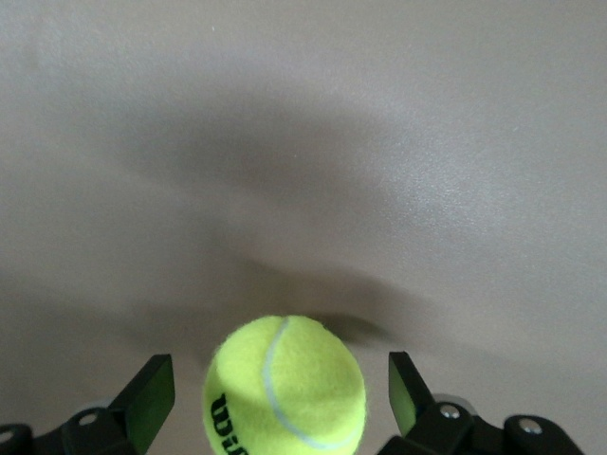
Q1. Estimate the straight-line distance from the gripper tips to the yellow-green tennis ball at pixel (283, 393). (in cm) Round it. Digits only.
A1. 3

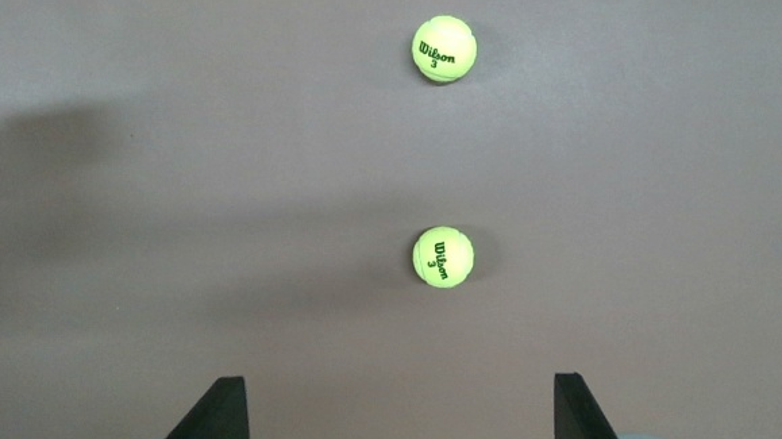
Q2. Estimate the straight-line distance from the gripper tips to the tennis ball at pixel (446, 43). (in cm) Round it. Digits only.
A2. 44

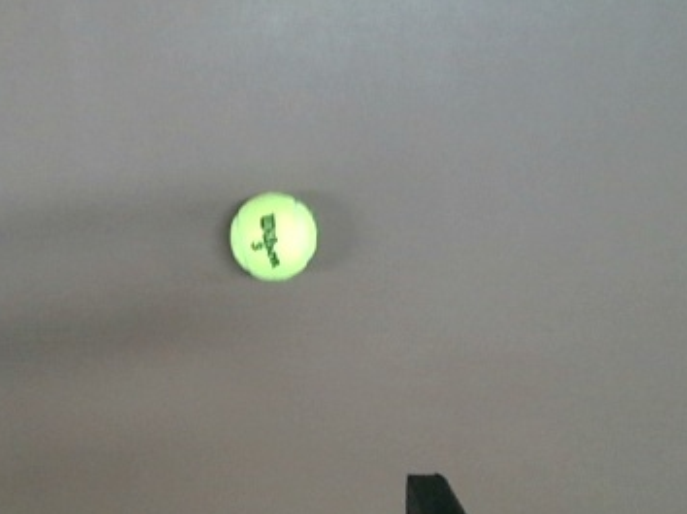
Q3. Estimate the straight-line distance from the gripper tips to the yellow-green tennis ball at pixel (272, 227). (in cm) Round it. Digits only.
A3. 42

